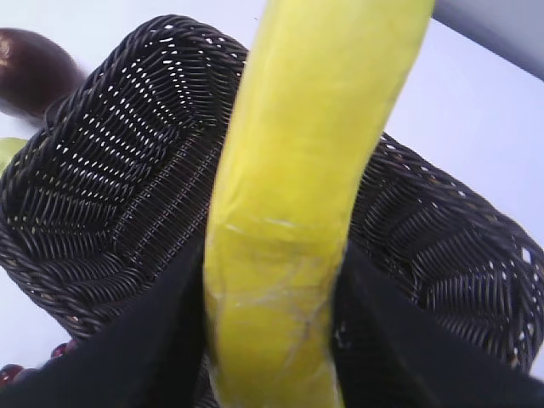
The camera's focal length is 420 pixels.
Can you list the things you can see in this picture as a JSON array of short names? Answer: ["yellow banana", "black woven basket", "dark reddish-brown rounded object", "light green object", "small dark red round objects", "dark gripper fingers", "white surface"]
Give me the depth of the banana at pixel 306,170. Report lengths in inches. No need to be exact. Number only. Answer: 4
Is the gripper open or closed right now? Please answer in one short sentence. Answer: The gripper appears to be closed around something it is holding.
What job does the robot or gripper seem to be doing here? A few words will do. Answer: Moving a banana over a basket
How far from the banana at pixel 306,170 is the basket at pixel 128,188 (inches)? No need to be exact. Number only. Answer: 10
